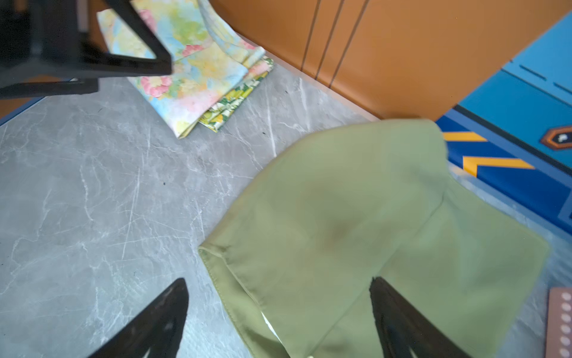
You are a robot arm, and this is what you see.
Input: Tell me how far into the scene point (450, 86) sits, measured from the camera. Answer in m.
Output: ~0.318 meters
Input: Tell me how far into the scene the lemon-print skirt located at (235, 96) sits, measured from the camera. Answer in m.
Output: ~0.356 meters
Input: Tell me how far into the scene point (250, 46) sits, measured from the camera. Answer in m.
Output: ~0.387 meters
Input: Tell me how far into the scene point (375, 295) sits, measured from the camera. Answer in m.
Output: ~0.089 meters
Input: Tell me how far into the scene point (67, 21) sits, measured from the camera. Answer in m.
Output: ~0.086 meters
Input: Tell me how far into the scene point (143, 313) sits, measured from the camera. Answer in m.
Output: ~0.071 meters
